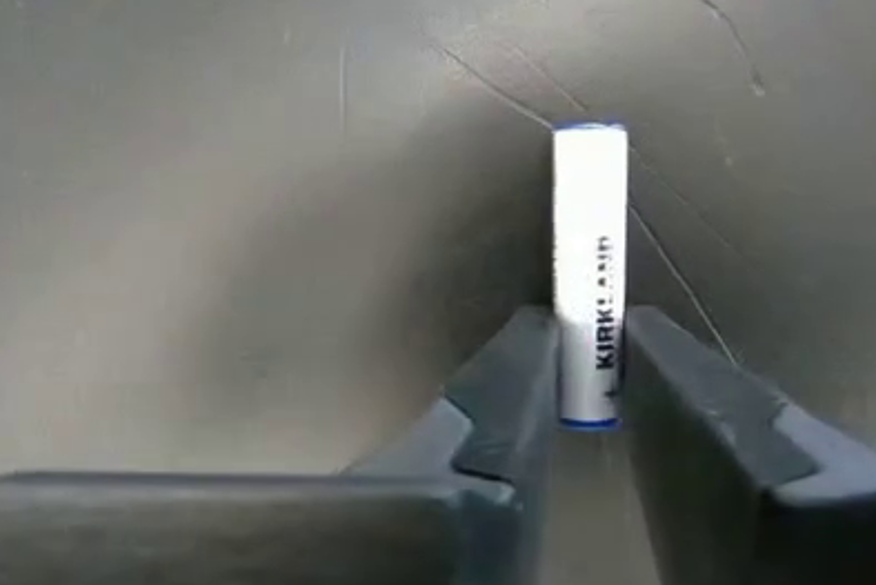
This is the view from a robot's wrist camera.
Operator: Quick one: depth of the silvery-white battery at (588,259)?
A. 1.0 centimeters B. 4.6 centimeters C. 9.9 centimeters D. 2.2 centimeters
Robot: C.
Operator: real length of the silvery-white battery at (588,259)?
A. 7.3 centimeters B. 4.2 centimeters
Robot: B.
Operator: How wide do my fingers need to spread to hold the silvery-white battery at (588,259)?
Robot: 1.0 centimeters.
